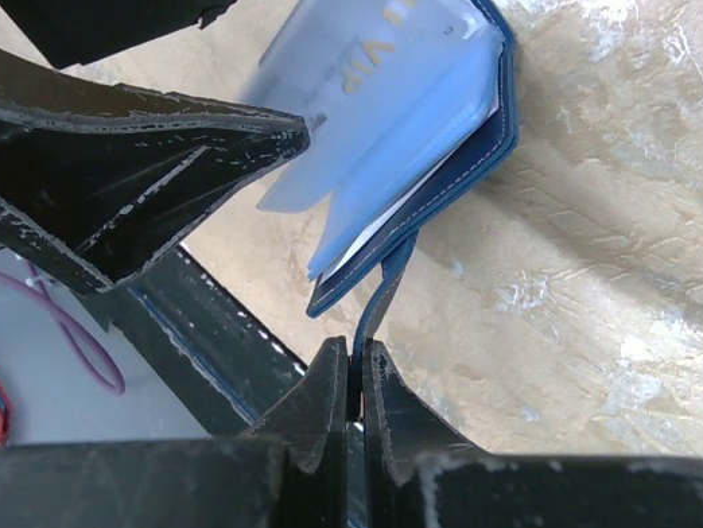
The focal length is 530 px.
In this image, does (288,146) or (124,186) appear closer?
(124,186)

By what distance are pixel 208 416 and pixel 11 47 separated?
1.154 feet

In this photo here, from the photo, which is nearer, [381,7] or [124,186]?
[124,186]

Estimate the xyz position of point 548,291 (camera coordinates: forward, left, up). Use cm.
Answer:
(20.5, -7.7, -1.1)

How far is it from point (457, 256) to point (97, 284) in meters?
0.14

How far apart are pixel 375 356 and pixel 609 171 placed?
11.6cm

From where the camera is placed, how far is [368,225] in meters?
0.18

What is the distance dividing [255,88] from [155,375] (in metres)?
0.24

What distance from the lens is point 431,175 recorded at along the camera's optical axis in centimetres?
15.9

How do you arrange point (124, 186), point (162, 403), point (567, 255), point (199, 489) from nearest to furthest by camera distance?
point (199, 489) < point (124, 186) < point (567, 255) < point (162, 403)

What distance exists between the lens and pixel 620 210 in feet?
0.60

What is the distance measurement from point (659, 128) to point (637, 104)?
11mm

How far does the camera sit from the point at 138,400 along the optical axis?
0.44m

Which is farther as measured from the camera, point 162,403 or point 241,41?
point 162,403

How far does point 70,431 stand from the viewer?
0.55 metres

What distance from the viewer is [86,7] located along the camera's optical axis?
0.19 m

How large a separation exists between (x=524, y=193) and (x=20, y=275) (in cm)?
52.1

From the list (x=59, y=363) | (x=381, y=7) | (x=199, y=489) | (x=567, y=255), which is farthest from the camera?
(x=59, y=363)

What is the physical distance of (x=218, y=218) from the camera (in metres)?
0.33

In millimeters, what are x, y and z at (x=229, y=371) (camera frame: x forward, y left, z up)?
(350, 81, -71)

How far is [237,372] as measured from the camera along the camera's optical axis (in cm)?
34.4

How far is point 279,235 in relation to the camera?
0.970 ft

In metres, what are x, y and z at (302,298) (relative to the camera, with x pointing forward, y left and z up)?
(0.295, 0.027, -0.019)
